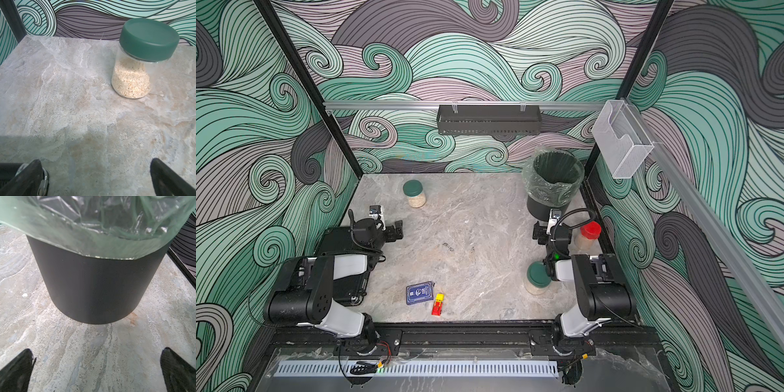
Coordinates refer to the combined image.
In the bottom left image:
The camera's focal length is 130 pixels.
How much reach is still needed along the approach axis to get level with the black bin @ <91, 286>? Approximately 0.057 m.
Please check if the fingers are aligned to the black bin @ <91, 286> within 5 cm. yes
